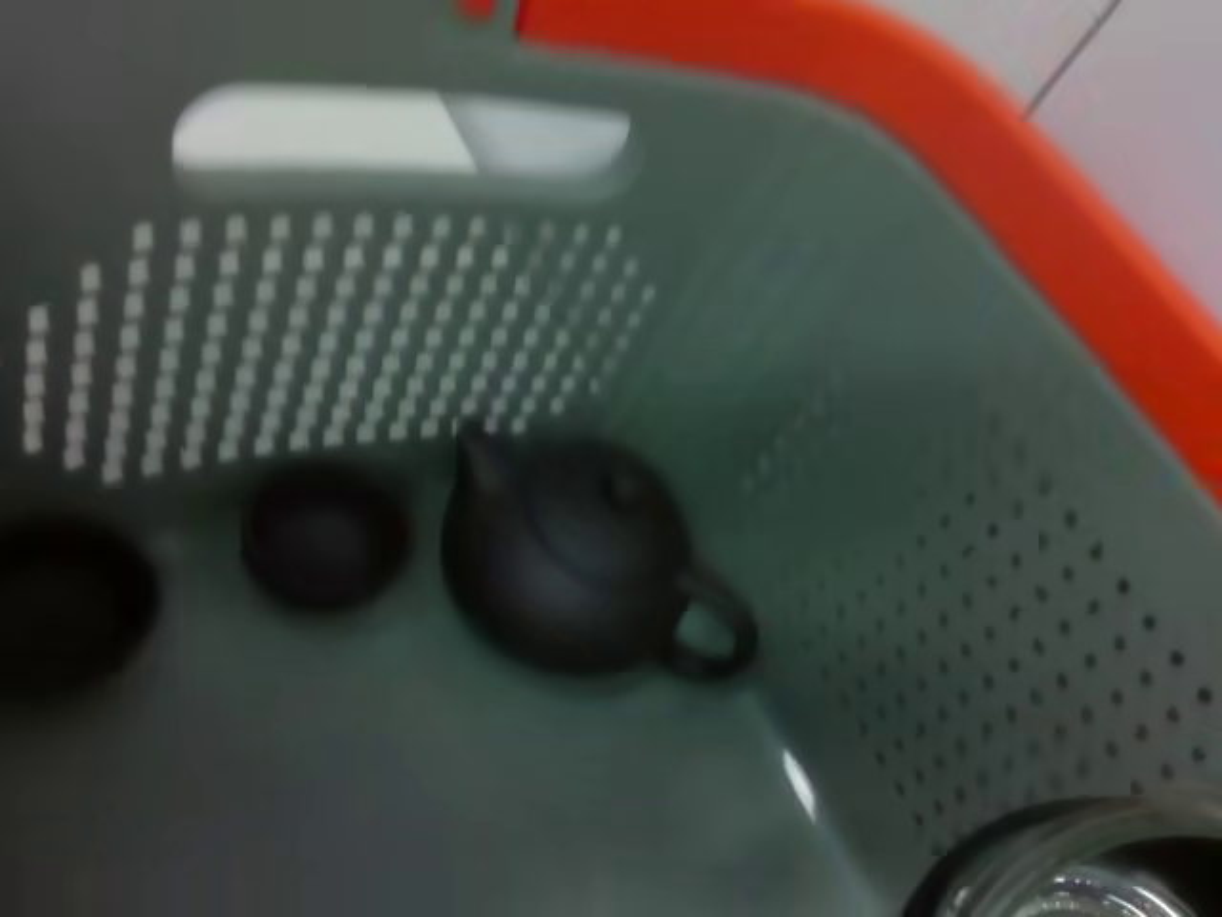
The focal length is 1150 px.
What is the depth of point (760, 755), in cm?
37.3
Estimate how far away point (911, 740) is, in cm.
33.9
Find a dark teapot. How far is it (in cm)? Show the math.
Location: (566, 545)
Edge pixels: (590, 671), (617, 447)
Apparent size = sqrt((617 - 590)**2 + (671 - 447)**2) = 226 px
Actual size ~ 6.8 cm
Distance = focal length * actual size / apparent size = 1150 * 6.8 / 226 = 34.6 cm
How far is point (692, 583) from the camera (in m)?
0.355
